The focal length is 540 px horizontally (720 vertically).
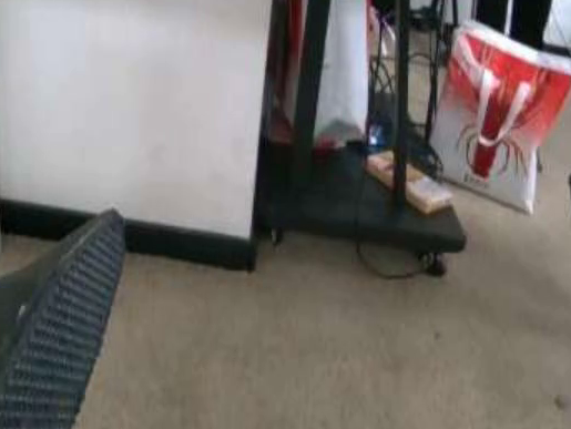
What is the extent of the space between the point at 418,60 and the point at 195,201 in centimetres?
152.7

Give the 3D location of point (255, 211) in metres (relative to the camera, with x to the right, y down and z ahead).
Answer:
(-0.050, -0.005, 0.959)

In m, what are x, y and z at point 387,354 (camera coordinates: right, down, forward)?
(0.164, 0.166, 0.864)

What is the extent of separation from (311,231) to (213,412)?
0.363 metres

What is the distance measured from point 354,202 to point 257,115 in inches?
11.07

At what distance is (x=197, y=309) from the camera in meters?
0.873

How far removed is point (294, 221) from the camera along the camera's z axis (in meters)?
1.002

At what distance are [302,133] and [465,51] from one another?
21.47 inches

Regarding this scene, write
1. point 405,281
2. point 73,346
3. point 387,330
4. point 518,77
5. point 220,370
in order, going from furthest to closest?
point 518,77 > point 405,281 > point 387,330 > point 220,370 > point 73,346

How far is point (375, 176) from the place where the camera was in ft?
3.787

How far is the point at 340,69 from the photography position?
1.058m

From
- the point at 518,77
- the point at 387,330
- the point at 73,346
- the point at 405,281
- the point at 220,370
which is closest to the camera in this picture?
the point at 73,346

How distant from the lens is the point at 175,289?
35.28 inches

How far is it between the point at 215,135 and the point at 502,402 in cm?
54.7

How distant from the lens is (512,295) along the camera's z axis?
1047mm

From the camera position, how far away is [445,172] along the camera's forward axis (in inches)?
54.35

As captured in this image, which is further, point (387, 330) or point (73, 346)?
point (387, 330)

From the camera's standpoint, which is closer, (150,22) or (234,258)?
(150,22)

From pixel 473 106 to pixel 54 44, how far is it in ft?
3.099

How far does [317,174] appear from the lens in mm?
1118

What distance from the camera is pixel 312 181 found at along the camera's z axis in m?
1.091

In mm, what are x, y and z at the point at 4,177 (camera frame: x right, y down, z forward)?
(-468, -46, 906)

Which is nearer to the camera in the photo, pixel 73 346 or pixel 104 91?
pixel 73 346
